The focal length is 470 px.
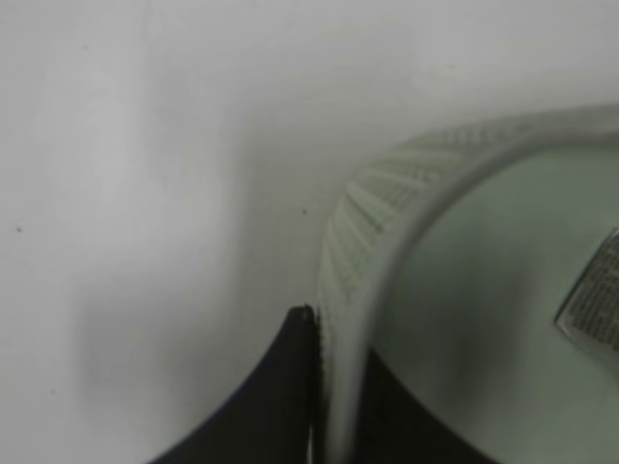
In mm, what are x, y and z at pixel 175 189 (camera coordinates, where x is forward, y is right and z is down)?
(172, -48, -10)

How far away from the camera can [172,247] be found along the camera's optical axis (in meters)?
0.176

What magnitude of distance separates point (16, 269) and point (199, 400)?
0.271 ft

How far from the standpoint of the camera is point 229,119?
0.564ft

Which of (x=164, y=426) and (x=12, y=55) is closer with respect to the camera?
(x=12, y=55)

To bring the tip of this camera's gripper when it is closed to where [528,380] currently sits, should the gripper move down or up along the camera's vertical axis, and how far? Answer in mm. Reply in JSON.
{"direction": "down", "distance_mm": 30}

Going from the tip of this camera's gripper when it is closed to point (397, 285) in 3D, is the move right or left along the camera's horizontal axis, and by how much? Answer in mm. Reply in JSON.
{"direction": "right", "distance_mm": 29}

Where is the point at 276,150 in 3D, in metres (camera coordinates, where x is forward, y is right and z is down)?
(0.177, -0.012, -0.025)

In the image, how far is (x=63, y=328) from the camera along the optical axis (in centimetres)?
17.3

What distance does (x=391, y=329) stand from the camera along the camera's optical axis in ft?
0.574

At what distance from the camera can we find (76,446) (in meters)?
0.182

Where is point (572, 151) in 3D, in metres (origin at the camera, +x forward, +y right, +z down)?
(0.168, 0.092, -0.023)

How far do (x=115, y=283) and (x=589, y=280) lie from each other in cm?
17.3

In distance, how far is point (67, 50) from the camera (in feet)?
0.518

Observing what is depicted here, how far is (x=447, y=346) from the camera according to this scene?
0.177 metres

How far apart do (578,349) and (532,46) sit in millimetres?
117

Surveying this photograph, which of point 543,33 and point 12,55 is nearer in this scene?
point 12,55

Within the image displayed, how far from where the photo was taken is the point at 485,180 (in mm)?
169

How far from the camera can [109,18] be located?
15.9cm

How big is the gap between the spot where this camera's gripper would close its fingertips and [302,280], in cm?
6.8

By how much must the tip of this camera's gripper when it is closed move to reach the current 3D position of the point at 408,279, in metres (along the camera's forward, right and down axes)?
(0.052, 0.034, -0.009)

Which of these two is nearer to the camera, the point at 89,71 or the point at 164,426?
the point at 89,71

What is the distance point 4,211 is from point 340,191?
11.8 cm

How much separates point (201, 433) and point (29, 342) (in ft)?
0.442

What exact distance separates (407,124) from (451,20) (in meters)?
0.041
